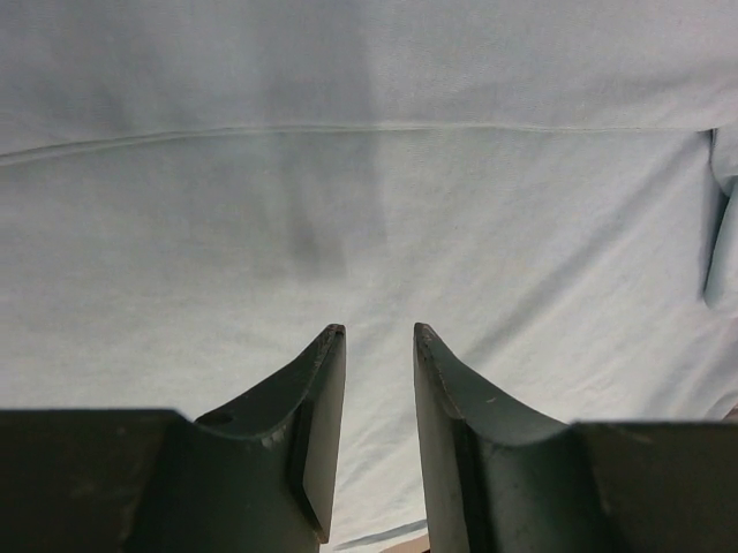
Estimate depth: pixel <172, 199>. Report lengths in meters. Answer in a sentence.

From where the picture was taken, pixel <172, 199> is about 0.137 metres away.

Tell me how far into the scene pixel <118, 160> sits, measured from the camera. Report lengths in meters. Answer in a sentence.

The z-distance from the camera to pixel <118, 160> is 0.125 metres.

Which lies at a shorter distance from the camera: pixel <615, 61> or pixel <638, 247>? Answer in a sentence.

Of pixel <615, 61> and pixel <638, 247>, the one in front from the camera's view is pixel <615, 61>.

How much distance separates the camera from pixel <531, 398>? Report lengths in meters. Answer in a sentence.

The depth of pixel <531, 398> is 0.281 metres.

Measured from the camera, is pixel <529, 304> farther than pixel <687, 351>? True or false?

False.

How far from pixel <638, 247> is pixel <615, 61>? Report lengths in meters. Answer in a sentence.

The distance separating pixel <615, 61> and pixel <638, 247> is roughly 0.107 metres.

